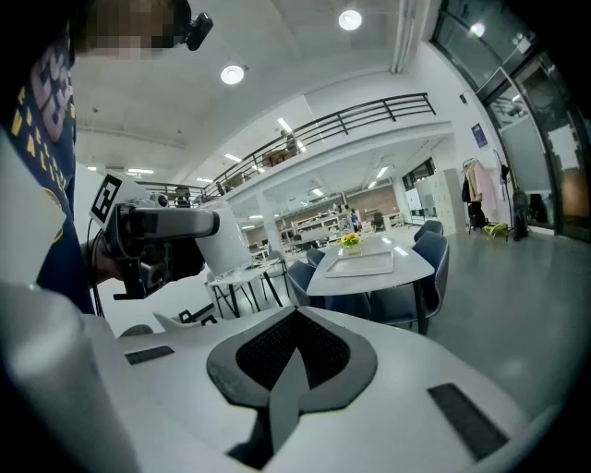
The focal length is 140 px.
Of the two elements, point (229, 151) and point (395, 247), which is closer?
point (395, 247)

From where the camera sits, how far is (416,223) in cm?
535.7

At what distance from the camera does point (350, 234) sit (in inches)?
45.06

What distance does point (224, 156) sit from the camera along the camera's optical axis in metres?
5.825

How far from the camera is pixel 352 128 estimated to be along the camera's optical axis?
279.0cm

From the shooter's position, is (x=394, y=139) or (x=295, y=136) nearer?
(x=394, y=139)

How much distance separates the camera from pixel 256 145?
5.824 meters

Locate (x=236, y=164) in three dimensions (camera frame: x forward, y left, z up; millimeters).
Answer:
(4003, 1929, 2386)

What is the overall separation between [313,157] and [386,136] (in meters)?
1.811

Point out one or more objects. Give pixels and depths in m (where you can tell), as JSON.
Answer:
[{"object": "flat grey rectangular tray", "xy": [359, 264], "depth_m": 0.814}, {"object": "cup", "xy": [219, 245]}]

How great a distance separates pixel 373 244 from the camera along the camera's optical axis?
1.215m

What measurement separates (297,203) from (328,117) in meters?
2.449

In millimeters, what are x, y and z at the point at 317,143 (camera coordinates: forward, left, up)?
(3356, -567, 2595)

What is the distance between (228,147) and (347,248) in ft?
22.817

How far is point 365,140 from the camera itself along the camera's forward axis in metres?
2.621

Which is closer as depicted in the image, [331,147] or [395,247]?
[395,247]

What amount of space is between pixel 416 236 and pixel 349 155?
254.8 cm

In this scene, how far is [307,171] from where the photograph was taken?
321.9cm
